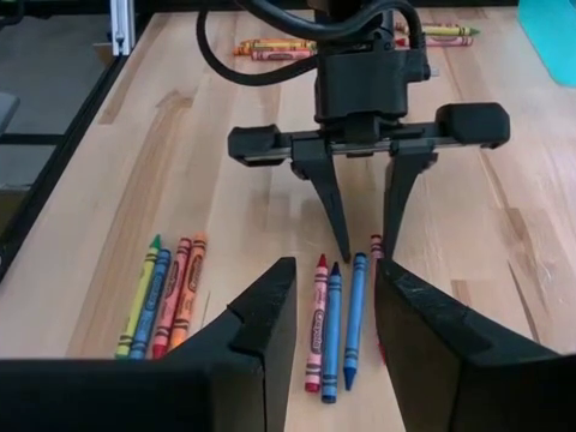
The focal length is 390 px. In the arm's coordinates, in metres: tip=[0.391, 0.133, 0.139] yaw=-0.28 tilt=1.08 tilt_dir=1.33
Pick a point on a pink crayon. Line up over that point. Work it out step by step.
Pink crayon: at (321, 276)
Going straight down, the gripper lands at: (341, 414)
Offset right in the picture ≈ -0.009 m
Offset up in the picture ≈ 0.084 m
Picture right, in the arm's axes = (cos(yaw), sin(yaw)) = (cos(-0.28), sin(-0.28)) = (0.961, -0.276)
Picture up, in the arm's axes = (-sin(yaw), cos(yaw)) = (0.276, 0.961)
Move = offset right * picture right + offset up * picture up = -0.009 * (0.961, -0.276) + 0.084 * (0.276, 0.961) = (0.015, 0.083) m
Goal = tip + move = (0.391, 0.133) + (0.015, 0.083) = (0.406, 0.216) m
Distance to move = sqrt(0.015^2 + 0.083^2) = 0.084 m
Lined up before moving (within 0.02 m)? 0.084 >= 0.02, so no
